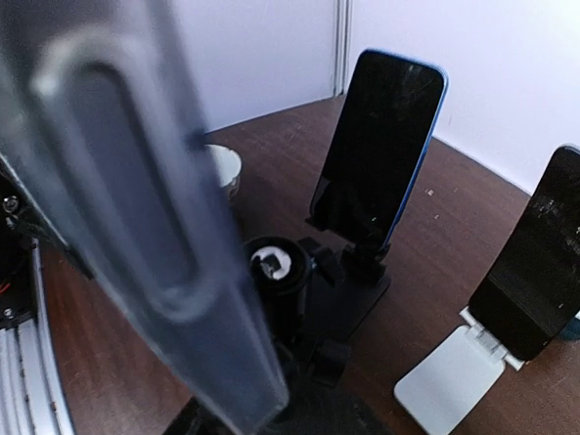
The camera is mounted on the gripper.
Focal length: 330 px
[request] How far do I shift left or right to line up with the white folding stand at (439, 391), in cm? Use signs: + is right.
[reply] 14.4
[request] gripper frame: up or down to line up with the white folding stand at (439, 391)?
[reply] down
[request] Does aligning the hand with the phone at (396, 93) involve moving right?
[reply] yes
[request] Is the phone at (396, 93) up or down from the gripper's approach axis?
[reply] up
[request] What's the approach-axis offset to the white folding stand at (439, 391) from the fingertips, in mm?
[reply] 104
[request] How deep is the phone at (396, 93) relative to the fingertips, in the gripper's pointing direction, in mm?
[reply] 166
